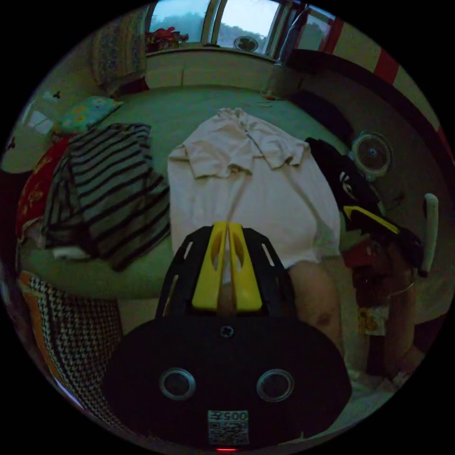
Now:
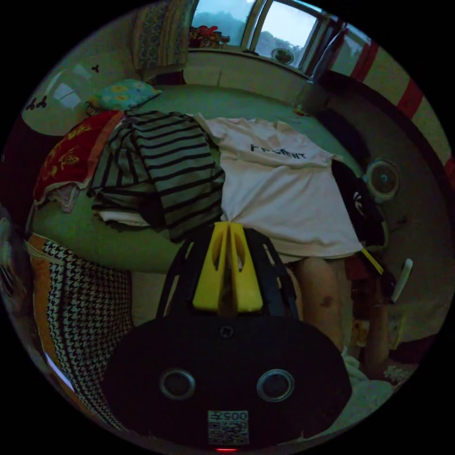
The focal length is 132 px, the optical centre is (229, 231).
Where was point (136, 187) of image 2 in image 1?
[71, 221]
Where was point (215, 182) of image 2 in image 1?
[152, 193]
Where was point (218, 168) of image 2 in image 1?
[157, 175]
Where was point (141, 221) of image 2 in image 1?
[84, 253]
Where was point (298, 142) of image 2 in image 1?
[266, 126]
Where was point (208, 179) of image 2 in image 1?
[141, 192]
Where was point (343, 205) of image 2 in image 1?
[328, 191]
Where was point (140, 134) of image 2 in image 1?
[76, 160]
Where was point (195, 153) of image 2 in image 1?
[125, 165]
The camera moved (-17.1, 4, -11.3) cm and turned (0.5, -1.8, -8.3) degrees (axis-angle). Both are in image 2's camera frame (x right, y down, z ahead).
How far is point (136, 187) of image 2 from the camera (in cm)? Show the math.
In image 1: (71, 221)
Lens distortion: too large to triangulate
Estimated depth ~ 35.9 cm
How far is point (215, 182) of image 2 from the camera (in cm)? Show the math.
In image 1: (152, 193)
Lens distortion: too large to triangulate
Estimated depth ~ 51.9 cm
